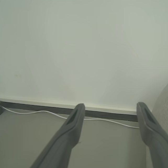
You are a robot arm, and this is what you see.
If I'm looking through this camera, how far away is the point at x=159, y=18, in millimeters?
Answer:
about 327 mm
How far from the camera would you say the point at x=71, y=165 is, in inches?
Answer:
about 17.9 in
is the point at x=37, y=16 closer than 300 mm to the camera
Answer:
no
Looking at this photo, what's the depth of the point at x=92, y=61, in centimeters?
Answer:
about 47.5 cm
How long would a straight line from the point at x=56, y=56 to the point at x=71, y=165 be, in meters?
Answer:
about 0.400 m
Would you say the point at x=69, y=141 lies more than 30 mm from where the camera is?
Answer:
yes
